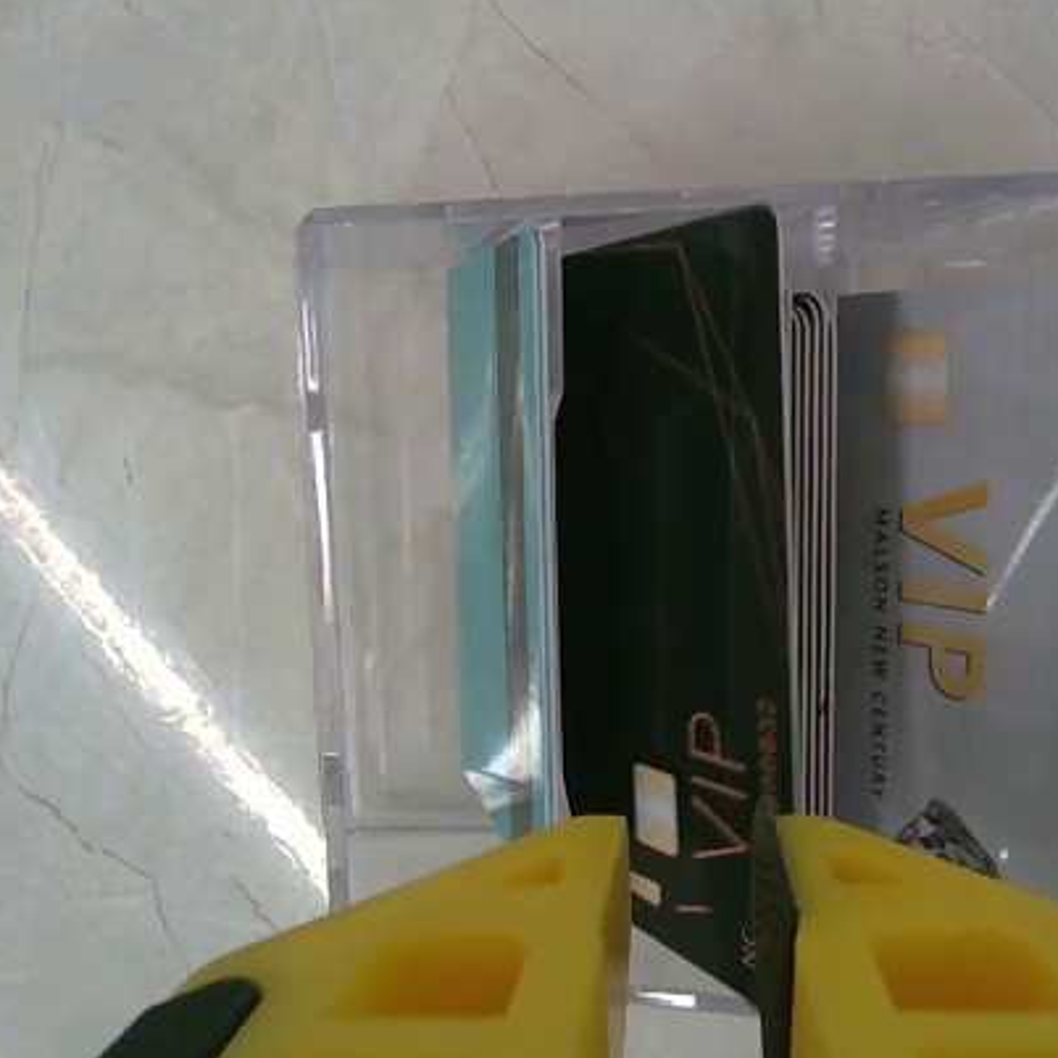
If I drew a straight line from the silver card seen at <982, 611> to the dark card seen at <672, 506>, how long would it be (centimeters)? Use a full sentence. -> The Euclidean distance from the silver card seen at <982, 611> to the dark card seen at <672, 506> measures 3.8 centimeters.
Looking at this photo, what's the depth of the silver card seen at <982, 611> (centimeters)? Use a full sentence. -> The distance between the lens and the silver card seen at <982, 611> is 12.0 centimeters.
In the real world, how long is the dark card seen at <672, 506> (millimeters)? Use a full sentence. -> End to end, the dark card seen at <672, 506> spans about 90 millimeters.
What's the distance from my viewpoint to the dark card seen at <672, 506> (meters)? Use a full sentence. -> The dark card seen at <672, 506> has a depth from the camera of 0.123 meters.
